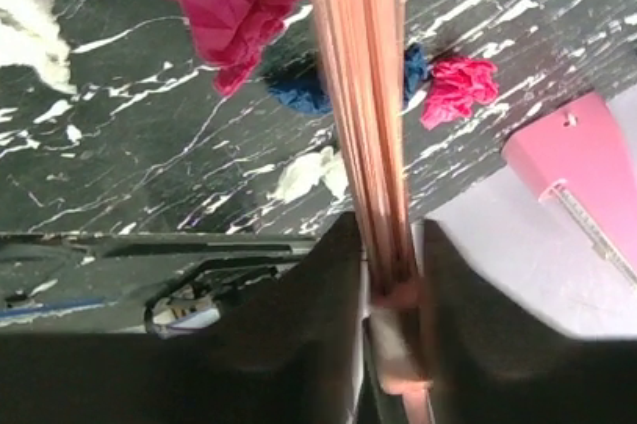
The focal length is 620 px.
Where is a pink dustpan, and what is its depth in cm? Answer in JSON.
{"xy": [570, 157], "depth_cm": 61.7}
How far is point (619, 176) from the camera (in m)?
0.617
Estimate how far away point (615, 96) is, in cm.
74.3
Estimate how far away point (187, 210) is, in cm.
36.9
